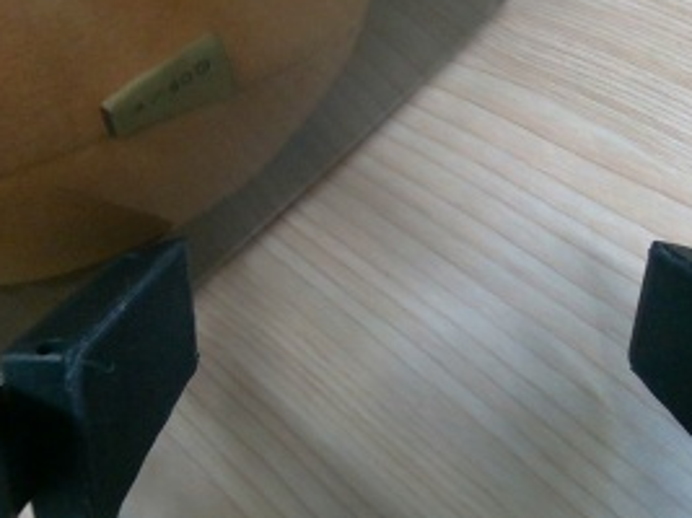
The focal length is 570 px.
Input: When you look at this photo, can you tell me which of the two, the point at (439,242) or the point at (472,19), is positioned farther away from the camera that took it? Use a full sentence.
Output: Of the point at (439,242) and the point at (472,19), the camera is farther from the point at (472,19).
Input: How long would a straight line from the point at (599,16) to the point at (439,242) be? Roughly is fine. Use a full sentence.
Output: The point at (599,16) and the point at (439,242) sit about 0.09 m from each other.
Input: Which object, the point at (599,16) or the point at (610,244), has more distance to the camera? Use a full sentence.
Output: Out of the point at (599,16) and the point at (610,244), the one further from the camera is the point at (599,16).
Input: The point at (288,444) is how far from the camera? Roughly is fine. Use a full sentence.
Output: The point at (288,444) sits 0.11 m from the camera.
Input: Estimate how far from the lens the point at (571,301) is. Roughly is fine. Use a full sentence.
Output: The point at (571,301) has a depth from the camera of 0.12 m.
Input: Checking: how far is the point at (592,407) from my camera right now? Roughly is fine. Use a full sentence.
Output: The camera sees the point at (592,407) at a depth of 0.11 m.
